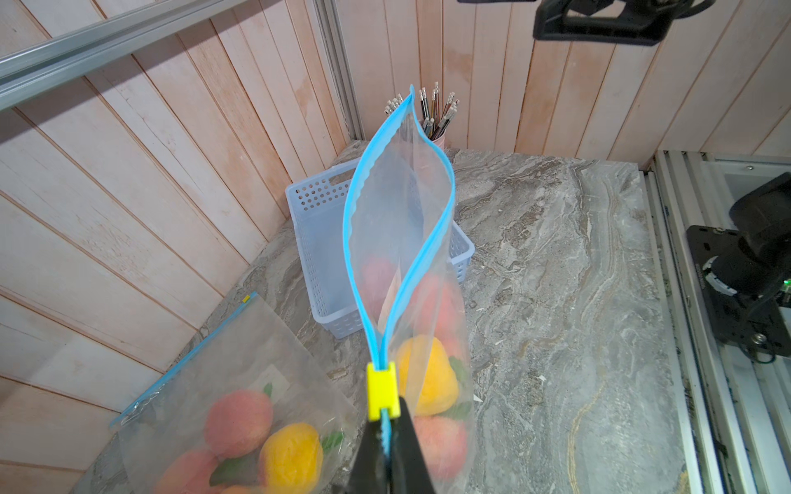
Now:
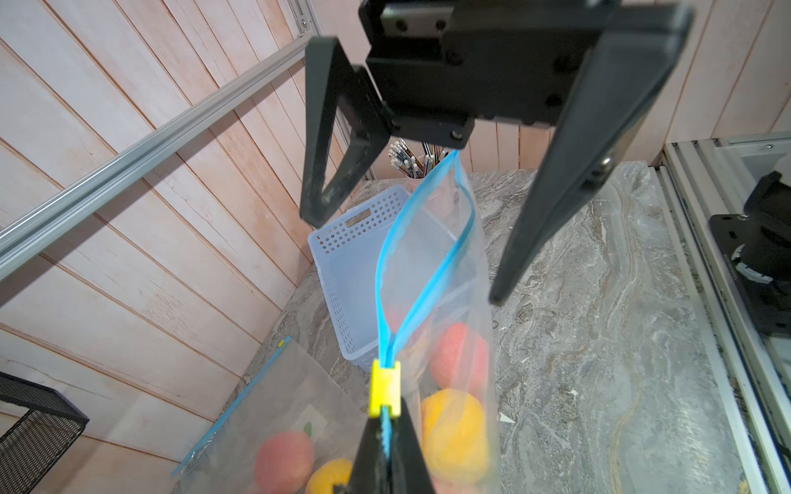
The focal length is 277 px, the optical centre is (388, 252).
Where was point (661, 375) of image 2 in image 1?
[625, 370]
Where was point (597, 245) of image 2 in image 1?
[581, 240]
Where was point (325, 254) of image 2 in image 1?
[303, 211]
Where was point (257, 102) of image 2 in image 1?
[240, 19]
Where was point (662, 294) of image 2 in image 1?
[635, 294]
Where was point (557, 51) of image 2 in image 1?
moved
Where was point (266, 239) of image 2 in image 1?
[238, 183]
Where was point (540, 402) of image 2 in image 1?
[509, 384]
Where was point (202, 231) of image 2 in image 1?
[162, 160]
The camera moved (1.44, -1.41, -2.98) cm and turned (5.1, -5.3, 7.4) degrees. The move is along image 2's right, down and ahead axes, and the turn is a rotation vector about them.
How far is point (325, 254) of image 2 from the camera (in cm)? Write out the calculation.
In image 1: (303, 211)
Lens distortion: small
Without the rotation = (303, 211) rotated by (-5.1, 5.3, -7.4) degrees = (328, 246)
Parallax in y = 246 − 254 = -8 px, too small to triangulate
Estimated depth ≈ 64.3 cm
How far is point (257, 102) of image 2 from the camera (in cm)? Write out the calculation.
In image 1: (240, 19)
Lens distortion: small, but non-square pixels can throw off triangulation
Estimated depth ≈ 55.2 cm
